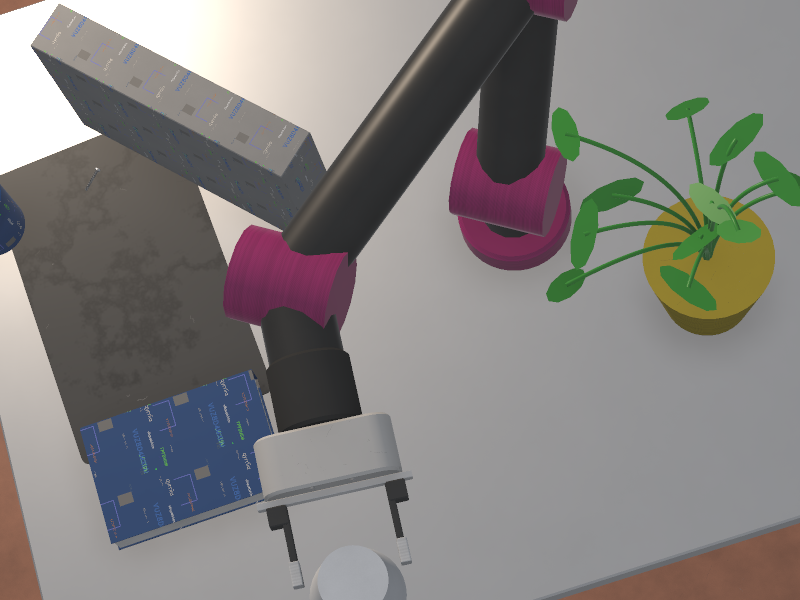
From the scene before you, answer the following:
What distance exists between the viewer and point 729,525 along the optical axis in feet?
6.385

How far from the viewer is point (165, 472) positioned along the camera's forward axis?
6.554 ft

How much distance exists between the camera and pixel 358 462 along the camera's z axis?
5.663 ft

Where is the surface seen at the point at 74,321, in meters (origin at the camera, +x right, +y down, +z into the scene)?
(-0.326, 0.022, 2.091)

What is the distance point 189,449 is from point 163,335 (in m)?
0.134

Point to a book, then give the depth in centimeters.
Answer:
(178,459), 200.0 centimeters

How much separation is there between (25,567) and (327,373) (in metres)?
1.154

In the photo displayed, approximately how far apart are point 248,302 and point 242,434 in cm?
26.1

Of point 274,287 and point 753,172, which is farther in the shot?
point 753,172

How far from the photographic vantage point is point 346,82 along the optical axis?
2138 mm

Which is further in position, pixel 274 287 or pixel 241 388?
pixel 241 388

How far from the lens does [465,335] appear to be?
80.19 inches

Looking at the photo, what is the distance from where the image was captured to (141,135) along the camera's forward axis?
206.0 cm

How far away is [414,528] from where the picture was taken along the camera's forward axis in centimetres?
198.3

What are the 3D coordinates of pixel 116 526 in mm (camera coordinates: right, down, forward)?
(-270, 216, 1987)

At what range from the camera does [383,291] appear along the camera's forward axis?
2062 mm

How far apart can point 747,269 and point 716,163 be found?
0.200 m

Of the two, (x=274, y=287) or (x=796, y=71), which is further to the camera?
(x=796, y=71)
